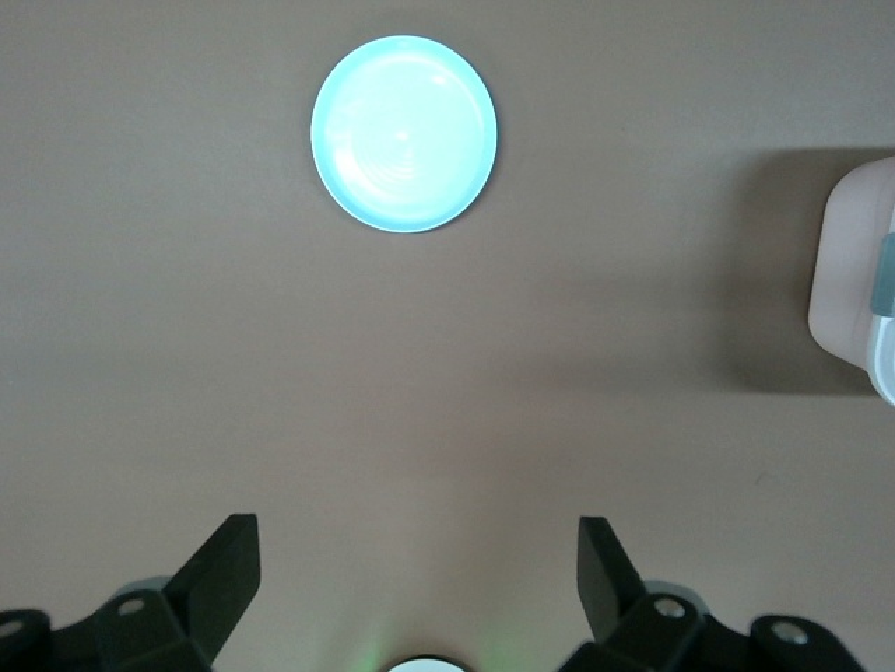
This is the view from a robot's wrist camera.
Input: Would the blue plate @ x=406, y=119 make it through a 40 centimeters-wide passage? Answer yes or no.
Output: yes
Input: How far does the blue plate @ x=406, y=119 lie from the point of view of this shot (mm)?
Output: The camera is 541 millimeters from the blue plate @ x=406, y=119.
